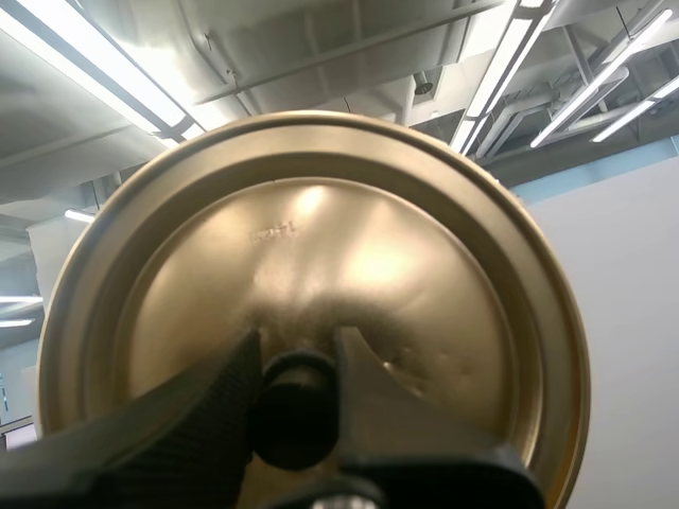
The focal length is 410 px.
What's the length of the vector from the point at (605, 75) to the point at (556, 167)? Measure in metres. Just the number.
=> 1.92
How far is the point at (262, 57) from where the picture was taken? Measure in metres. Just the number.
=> 2.15
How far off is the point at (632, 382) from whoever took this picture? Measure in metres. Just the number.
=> 0.50
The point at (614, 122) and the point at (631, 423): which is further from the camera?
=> point at (614, 122)
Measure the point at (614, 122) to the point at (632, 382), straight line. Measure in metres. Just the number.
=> 5.86
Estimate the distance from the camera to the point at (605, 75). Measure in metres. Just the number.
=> 3.78
